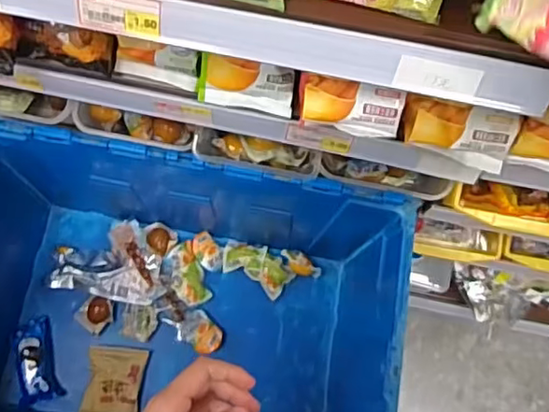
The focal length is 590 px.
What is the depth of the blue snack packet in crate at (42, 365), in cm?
90.9
